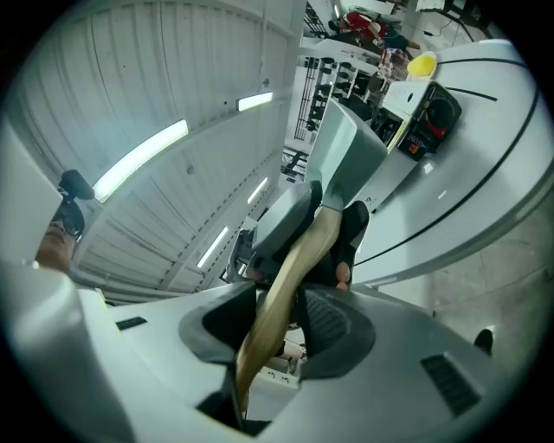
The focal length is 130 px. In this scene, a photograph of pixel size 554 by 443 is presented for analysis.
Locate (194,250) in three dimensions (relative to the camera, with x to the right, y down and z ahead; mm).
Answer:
(-1812, 666, 2558)

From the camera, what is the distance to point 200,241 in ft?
8.78

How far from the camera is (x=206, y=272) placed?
12.555 ft

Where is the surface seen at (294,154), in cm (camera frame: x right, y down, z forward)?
(67.1, -247.5, 458.7)

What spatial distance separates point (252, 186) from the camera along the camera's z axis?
384.1 cm

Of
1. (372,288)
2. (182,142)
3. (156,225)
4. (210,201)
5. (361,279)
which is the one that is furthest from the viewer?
(210,201)

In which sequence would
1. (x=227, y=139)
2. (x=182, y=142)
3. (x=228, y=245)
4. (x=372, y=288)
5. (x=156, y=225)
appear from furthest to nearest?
(x=228, y=245) > (x=227, y=139) > (x=156, y=225) > (x=182, y=142) > (x=372, y=288)

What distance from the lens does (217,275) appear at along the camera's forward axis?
4048mm

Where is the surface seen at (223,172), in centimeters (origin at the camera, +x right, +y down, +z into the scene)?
(-118.0, -106.0, 269.6)

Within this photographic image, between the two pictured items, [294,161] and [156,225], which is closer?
[156,225]

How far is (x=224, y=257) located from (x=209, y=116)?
4.05 metres

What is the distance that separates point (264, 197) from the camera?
458.7cm

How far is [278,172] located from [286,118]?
1834 mm

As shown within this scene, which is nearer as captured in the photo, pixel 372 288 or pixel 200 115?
pixel 372 288

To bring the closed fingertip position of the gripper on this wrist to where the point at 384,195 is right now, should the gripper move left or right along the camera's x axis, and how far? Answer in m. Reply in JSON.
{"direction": "right", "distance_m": 0.251}

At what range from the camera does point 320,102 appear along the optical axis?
7.767ft

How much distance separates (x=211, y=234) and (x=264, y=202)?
219.3 cm

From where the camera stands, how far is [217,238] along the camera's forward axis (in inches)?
116.85

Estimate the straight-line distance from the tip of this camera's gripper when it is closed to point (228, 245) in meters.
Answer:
4.65

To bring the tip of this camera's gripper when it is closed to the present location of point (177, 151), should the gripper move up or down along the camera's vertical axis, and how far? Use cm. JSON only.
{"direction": "up", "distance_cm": 91.3}

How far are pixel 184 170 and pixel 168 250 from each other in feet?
4.99

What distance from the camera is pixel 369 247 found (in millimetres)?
272

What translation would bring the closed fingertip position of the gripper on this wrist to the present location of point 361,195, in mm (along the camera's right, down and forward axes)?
(206, -112, 168)

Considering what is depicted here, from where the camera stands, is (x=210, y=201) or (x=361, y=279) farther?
(x=210, y=201)

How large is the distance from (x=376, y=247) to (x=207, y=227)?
3193mm

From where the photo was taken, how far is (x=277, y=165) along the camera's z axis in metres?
4.40

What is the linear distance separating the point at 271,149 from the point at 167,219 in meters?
3.73
